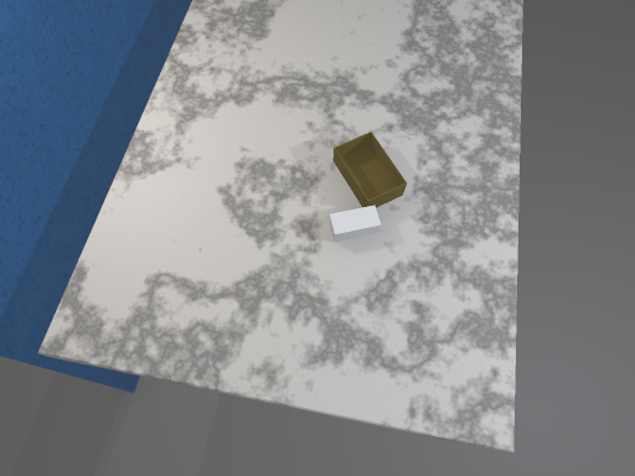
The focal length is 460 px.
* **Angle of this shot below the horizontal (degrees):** 66
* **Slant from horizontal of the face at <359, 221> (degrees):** 1
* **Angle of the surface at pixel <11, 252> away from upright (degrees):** 0
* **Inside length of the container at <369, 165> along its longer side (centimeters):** 10.8
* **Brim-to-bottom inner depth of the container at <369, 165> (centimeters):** 3.7
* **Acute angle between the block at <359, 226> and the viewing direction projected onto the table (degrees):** 77
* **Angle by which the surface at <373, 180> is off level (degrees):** 0
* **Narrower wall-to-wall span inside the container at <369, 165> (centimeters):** 6.7
